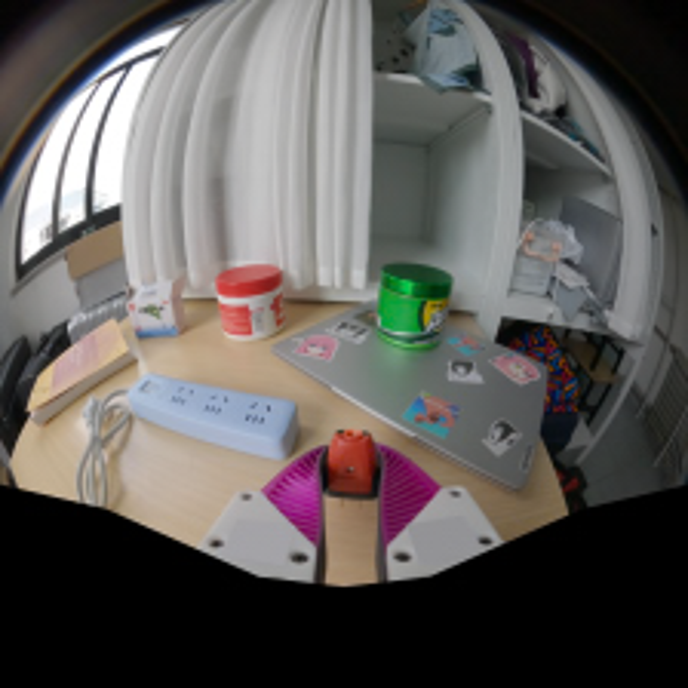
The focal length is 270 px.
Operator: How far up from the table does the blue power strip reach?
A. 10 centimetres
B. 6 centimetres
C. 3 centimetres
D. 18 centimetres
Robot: C
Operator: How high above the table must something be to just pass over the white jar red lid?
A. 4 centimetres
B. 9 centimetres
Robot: B
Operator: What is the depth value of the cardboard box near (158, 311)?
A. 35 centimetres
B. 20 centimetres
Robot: A
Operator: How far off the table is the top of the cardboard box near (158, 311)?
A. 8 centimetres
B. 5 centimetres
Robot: A
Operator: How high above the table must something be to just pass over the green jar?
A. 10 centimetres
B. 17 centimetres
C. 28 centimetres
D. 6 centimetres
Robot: A
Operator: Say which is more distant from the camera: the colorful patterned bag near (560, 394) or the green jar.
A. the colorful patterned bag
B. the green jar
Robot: A
